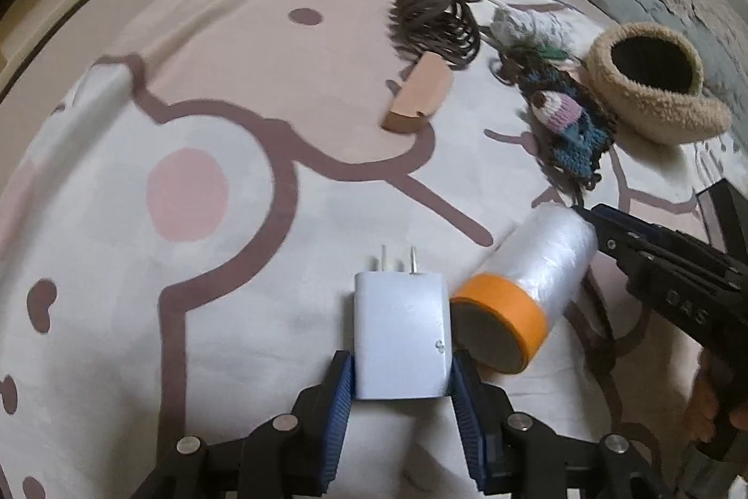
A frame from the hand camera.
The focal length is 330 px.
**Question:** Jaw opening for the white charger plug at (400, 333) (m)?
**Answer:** roughly 0.034 m

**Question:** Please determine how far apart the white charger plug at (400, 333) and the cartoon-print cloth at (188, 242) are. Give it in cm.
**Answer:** Roughly 9.4 cm in a straight line.

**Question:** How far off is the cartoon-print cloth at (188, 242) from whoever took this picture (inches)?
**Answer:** Depth: 4.5 in.

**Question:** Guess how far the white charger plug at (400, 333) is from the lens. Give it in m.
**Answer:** 0.113 m.

